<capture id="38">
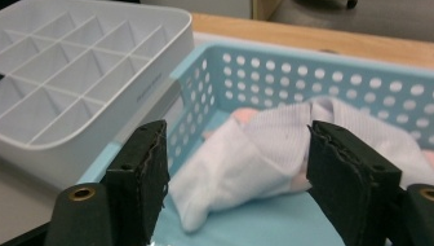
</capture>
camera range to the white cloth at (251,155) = 0.22 metres
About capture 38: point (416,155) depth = 0.22 metres
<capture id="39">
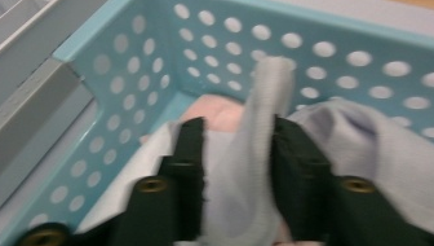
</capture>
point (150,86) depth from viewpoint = 0.17 metres
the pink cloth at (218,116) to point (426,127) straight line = 0.11 metres
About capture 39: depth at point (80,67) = 0.13 metres
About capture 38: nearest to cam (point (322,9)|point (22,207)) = point (22,207)
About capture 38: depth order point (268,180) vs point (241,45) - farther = point (241,45)
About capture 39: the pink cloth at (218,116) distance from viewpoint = 0.18 metres
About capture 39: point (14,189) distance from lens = 0.18 metres
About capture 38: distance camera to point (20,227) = 0.25 metres
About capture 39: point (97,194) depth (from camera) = 0.16 metres
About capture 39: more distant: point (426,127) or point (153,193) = point (426,127)
